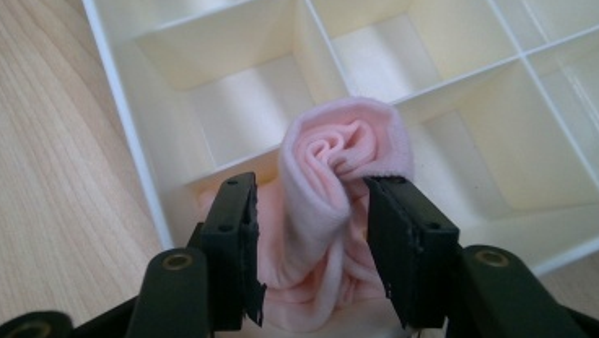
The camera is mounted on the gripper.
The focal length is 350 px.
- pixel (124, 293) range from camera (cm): 15
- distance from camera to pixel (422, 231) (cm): 7
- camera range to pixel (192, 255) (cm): 7
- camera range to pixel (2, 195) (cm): 16
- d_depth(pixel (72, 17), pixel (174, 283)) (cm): 12
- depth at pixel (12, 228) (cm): 15
